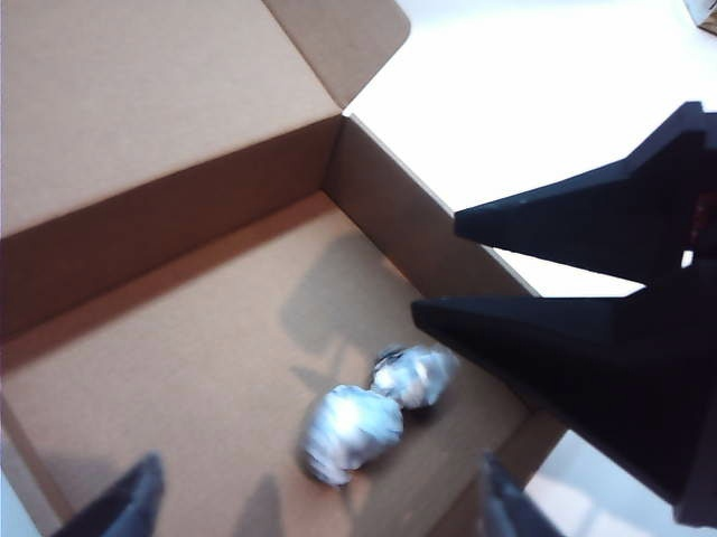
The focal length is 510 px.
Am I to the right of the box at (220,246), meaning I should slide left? Yes.
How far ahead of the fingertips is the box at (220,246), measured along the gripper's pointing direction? 18.1 cm.
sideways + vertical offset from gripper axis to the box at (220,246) 7.2 cm left, then 4.3 cm down.
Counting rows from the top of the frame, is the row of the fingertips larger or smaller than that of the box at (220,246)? Larger.
